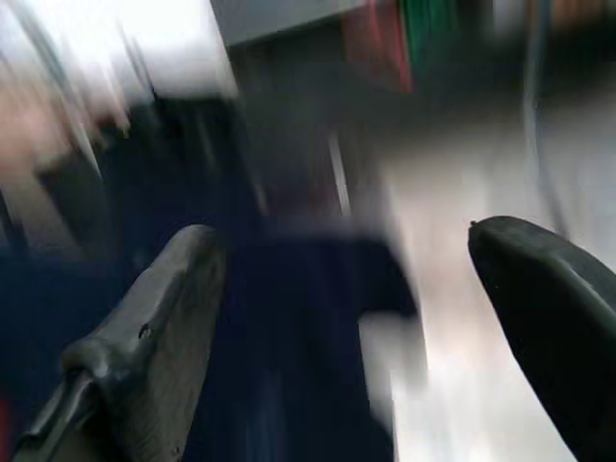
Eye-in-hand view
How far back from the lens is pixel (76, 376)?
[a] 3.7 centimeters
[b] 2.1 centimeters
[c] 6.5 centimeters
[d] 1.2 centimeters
c
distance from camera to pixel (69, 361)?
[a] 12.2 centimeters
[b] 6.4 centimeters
b
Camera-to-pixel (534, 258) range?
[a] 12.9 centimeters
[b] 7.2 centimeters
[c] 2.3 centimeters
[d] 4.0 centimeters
b
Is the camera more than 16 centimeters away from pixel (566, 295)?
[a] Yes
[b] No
b
